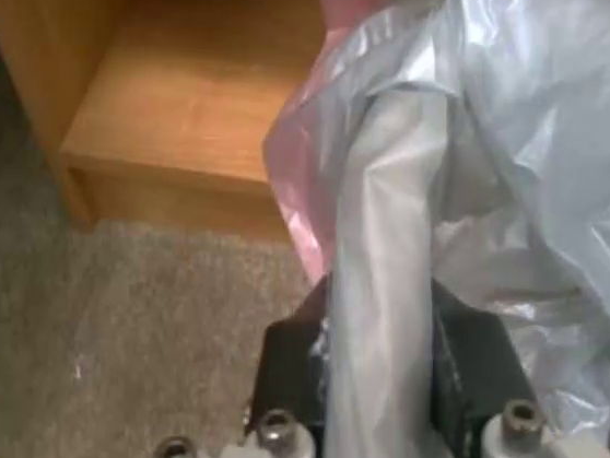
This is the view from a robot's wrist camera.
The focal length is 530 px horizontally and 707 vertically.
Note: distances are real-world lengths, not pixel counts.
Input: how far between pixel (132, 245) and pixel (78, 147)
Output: 6.2 cm
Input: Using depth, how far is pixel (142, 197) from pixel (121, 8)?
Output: 10.9 cm
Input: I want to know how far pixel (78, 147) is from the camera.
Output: 36.0 cm
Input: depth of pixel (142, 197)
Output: 38.7 cm
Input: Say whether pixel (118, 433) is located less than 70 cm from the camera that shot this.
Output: yes
